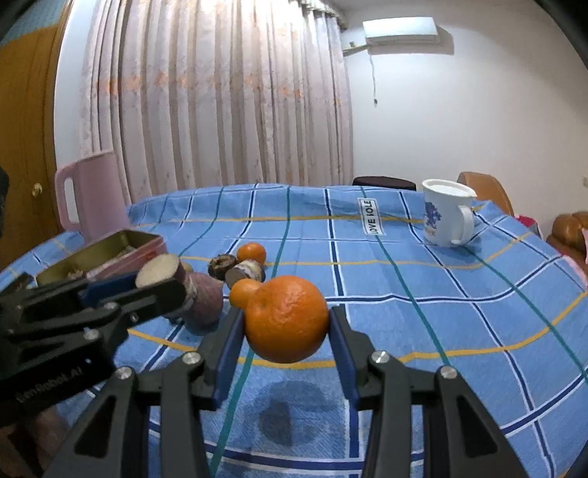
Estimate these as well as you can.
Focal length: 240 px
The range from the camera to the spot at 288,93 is 5ft.
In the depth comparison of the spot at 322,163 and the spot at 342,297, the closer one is the spot at 342,297.
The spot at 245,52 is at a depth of 4ft.
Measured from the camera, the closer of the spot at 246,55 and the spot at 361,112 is the spot at 246,55.
